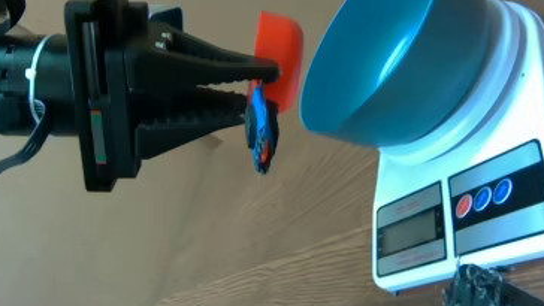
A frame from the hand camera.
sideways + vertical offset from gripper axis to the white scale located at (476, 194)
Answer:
16.2 cm to the right, then 10.2 cm down
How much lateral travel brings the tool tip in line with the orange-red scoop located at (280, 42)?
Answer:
3.6 cm to the right
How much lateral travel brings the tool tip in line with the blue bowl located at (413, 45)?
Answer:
11.7 cm to the right
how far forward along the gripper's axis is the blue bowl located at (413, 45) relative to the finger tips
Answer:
about 20.8 cm
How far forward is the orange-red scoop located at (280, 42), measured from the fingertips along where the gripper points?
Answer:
about 19.2 cm
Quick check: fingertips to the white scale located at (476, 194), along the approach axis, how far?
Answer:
about 18.1 cm
